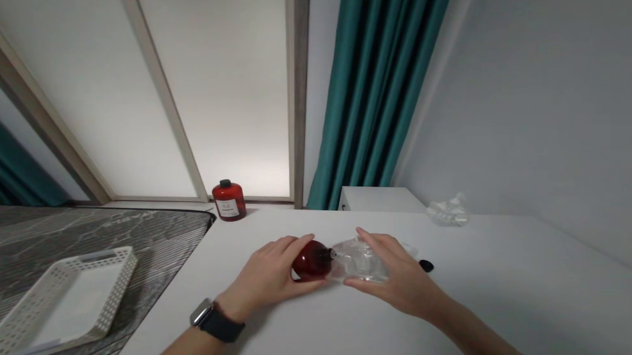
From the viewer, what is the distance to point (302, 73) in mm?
1025

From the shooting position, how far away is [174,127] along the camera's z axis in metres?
1.32

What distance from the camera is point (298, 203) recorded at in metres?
1.62

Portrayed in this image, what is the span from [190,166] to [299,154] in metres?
0.93

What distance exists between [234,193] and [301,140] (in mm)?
855

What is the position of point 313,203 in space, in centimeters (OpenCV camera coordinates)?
(-2.3, 25.3, 151.9)

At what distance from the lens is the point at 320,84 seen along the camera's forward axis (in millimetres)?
1139

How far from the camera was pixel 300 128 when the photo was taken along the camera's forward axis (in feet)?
3.96

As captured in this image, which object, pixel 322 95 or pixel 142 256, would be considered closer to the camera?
pixel 142 256

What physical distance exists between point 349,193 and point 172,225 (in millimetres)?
926

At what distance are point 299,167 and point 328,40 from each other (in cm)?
92.8

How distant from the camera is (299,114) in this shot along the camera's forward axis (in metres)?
1.17

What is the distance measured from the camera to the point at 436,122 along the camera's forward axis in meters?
1.18

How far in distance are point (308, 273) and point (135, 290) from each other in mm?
564

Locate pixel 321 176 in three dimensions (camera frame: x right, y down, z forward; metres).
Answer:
(0.034, -0.007, 1.317)

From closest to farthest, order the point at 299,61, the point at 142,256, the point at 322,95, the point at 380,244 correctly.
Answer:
the point at 380,244, the point at 142,256, the point at 299,61, the point at 322,95

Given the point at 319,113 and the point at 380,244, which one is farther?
the point at 319,113

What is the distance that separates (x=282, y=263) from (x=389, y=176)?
1.21 meters

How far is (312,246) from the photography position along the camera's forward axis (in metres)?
0.32

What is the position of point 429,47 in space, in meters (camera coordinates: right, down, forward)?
(0.465, -0.713, 0.858)

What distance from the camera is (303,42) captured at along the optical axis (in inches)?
37.37

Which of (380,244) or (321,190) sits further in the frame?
(321,190)

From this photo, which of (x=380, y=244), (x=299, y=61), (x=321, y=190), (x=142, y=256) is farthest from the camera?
(x=321, y=190)
